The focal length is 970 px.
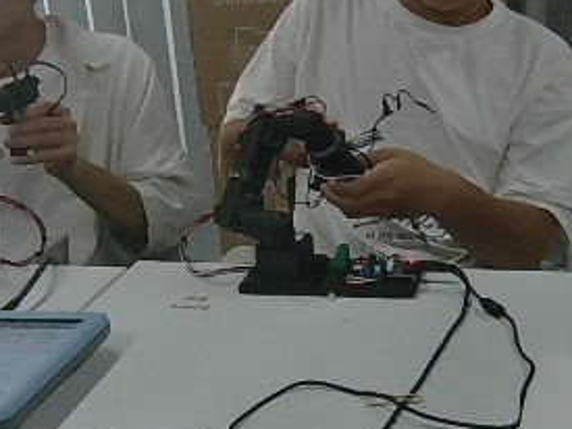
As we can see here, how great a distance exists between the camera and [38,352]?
2.972 ft

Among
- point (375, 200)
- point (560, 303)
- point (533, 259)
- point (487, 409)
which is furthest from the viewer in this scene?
point (533, 259)

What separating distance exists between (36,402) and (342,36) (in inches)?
32.66

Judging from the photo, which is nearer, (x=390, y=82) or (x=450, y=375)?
(x=450, y=375)

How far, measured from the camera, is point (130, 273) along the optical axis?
1.170 metres

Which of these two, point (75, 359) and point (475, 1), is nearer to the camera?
point (75, 359)

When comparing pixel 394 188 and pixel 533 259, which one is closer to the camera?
pixel 394 188

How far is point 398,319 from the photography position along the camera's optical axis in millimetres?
981

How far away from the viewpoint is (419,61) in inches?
56.39

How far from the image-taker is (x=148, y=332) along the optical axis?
1008mm

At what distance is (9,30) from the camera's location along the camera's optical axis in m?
1.538

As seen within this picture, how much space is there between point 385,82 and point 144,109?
1.296 feet

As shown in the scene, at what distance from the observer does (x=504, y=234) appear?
4.422ft

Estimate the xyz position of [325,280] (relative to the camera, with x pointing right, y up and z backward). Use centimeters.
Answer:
(4.4, -7.2, -106.7)

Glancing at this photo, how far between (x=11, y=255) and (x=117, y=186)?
18.6 cm

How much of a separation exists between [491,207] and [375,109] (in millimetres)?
235

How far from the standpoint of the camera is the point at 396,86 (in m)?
1.438

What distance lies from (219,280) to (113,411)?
0.963ft

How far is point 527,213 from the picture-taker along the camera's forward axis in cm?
136.5

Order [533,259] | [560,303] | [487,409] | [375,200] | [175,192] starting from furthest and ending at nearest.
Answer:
[175,192] → [533,259] → [375,200] → [560,303] → [487,409]

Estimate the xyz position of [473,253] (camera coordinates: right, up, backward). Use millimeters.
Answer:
(266, -54, -1361)

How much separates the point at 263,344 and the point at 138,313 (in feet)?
0.556

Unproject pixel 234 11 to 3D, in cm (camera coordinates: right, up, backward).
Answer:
(-14.7, 58.3, -285.9)
